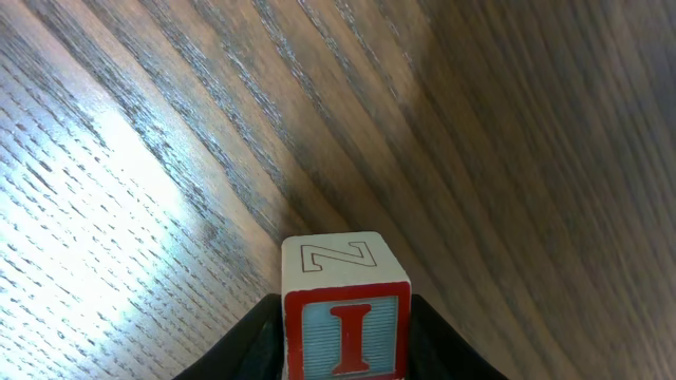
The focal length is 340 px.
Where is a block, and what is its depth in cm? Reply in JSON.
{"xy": [345, 283], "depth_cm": 7.8}
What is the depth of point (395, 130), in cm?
10.1
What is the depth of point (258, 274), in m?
0.106
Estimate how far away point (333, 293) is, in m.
0.077
